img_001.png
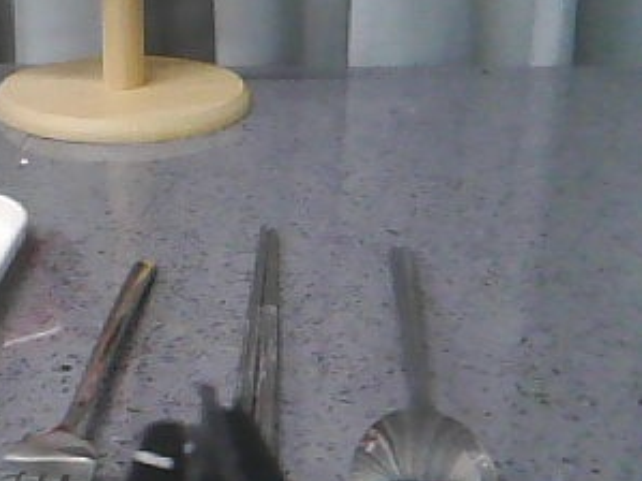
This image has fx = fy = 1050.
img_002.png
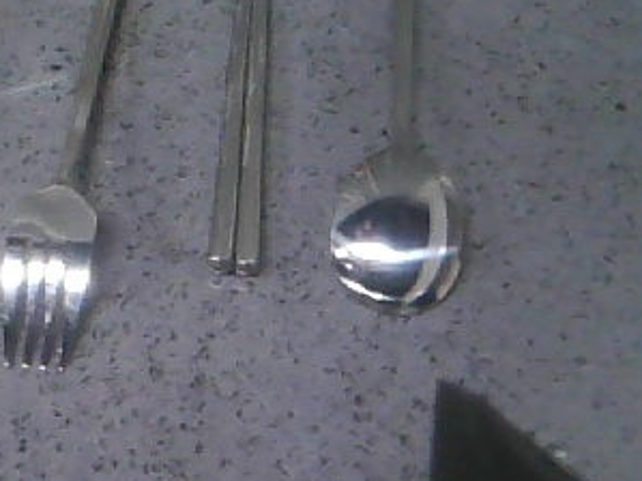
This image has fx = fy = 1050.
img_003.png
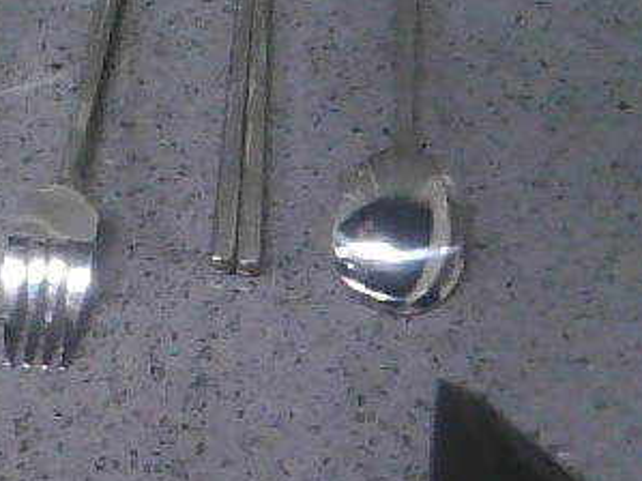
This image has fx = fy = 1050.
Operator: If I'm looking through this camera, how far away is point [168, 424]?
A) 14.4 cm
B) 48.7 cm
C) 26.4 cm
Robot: C
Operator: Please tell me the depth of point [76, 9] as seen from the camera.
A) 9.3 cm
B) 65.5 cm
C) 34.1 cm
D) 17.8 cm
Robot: C
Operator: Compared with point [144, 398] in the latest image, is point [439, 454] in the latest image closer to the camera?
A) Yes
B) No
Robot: A
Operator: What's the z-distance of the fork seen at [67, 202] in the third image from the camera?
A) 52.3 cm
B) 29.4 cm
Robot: B
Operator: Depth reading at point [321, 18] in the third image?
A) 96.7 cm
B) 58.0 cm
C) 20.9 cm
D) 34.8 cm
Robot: D
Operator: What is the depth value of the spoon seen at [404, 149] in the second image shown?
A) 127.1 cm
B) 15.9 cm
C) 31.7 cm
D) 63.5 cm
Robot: C
